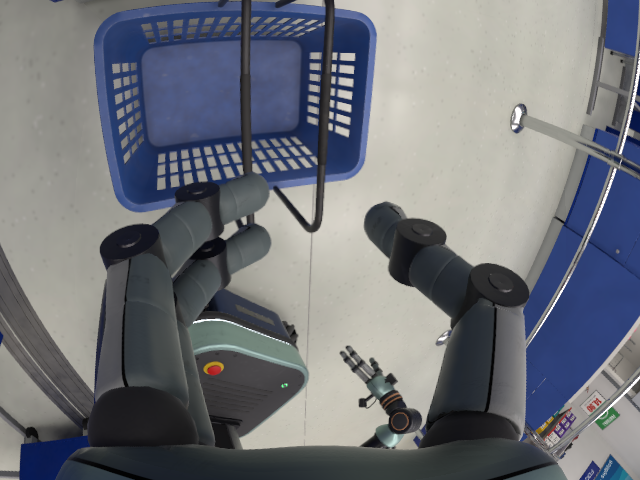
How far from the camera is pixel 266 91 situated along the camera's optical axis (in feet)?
2.058

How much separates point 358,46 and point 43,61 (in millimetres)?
619

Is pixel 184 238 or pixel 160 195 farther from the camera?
pixel 160 195

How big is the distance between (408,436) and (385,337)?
2.469 metres

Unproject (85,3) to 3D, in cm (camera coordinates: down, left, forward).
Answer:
(-45.5, 45.1, 35.8)

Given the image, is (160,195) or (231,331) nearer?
(160,195)

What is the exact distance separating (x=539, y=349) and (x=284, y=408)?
6.151 feet

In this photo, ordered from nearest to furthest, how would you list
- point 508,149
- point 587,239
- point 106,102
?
point 106,102 < point 587,239 < point 508,149

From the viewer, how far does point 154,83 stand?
51.4 centimetres

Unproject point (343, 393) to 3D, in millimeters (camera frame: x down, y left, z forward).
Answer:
(821, -126, 1539)

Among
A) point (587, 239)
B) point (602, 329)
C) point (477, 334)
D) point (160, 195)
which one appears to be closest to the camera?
point (477, 334)

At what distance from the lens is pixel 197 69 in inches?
21.22

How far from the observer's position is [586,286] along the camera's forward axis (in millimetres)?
1469

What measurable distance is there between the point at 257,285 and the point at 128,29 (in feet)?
2.409

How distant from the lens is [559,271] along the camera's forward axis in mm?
1656

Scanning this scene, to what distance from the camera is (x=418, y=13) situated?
657mm

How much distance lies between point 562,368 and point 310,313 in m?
1.987

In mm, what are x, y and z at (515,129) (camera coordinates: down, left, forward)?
(-445, -788, 1041)

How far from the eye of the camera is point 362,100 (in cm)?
49.9

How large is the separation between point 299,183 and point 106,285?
0.472 metres

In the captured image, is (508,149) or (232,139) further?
(508,149)

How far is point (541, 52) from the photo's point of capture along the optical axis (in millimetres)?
909

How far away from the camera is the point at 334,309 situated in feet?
3.658
